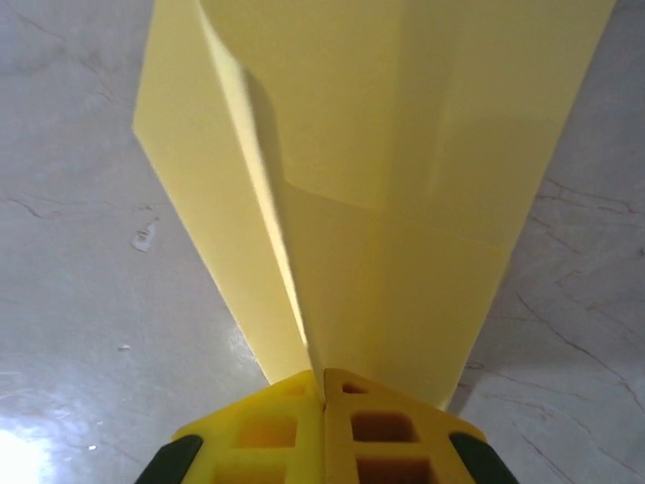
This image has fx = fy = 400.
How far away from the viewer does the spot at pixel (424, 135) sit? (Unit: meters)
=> approx. 0.084 m
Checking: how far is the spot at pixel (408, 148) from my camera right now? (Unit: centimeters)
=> approx. 8.6 cm
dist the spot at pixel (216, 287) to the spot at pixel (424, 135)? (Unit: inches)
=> approx. 2.5 in
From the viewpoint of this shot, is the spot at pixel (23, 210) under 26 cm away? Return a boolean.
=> true
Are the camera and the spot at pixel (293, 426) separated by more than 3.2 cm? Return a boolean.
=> true
